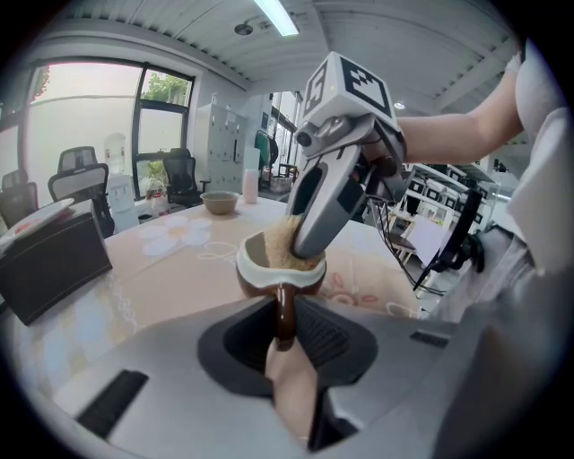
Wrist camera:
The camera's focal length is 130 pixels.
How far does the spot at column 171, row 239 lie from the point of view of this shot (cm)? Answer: 22.3 centimetres
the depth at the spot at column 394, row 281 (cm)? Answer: 20.1 centimetres
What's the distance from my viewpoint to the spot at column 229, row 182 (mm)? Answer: 2362 millimetres
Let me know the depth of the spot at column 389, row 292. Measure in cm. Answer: 17.6 centimetres
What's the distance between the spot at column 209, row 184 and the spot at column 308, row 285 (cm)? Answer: 237.6 centimetres
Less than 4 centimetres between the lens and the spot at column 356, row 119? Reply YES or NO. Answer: NO
